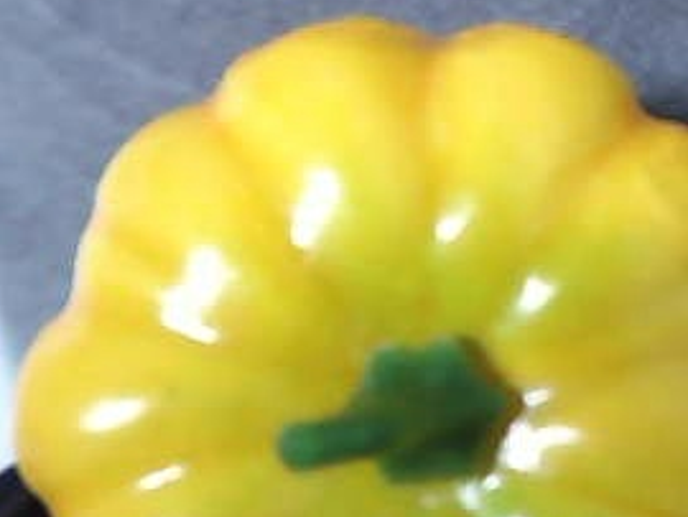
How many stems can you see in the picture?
There is one stem.
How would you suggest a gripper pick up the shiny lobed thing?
Grip its sides gently, not the stem
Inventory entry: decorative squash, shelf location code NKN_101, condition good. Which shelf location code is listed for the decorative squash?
NKN_101
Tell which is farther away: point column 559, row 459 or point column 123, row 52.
point column 123, row 52
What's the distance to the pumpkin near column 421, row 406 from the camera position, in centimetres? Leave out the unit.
9.4
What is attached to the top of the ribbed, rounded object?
A short green stem
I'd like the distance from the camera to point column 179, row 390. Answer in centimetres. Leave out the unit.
9.7
